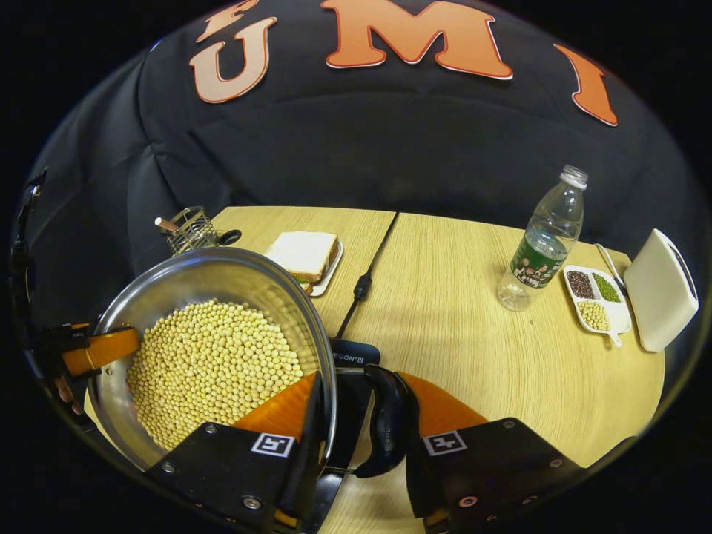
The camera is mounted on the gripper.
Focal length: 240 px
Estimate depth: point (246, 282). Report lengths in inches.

The depth is 7.8 in.

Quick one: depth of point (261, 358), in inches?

Point (261, 358) sits about 7.1 in away.

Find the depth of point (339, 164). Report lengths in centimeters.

It's roughly 53.1 cm from the lens.

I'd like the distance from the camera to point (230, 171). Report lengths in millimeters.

About 575 mm.

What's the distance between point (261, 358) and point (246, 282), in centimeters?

That's roughly 7.5 cm.

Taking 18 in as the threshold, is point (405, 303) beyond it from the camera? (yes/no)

no

